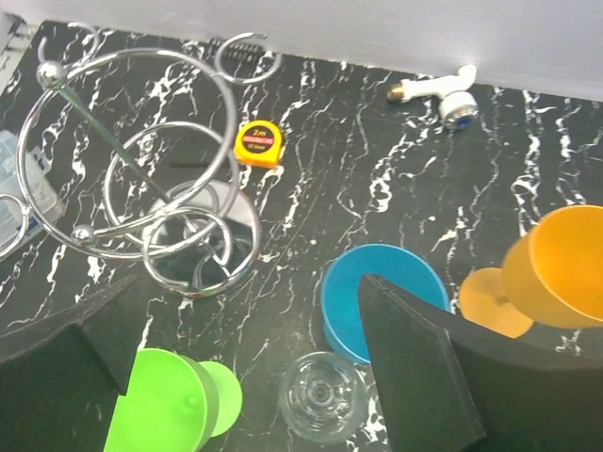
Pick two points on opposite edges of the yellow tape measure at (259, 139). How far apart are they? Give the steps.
True size ≈ 5.9 cm
Edges: (255, 165), (262, 120)
Apparent size = √((262 - 255)² + (165 - 120)²) = 46 px
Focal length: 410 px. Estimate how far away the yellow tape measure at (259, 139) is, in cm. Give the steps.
Distance = focal length · true size / apparent size = 410 · 5.9 / 46 = 52.6 cm
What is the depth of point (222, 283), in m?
0.451
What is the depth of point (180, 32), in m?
0.589
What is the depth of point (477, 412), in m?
0.071
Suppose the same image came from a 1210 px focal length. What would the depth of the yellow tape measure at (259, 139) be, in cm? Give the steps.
Distance = focal length · true size / apparent size = 1210 · 5.9 / 46 = 155.2 cm
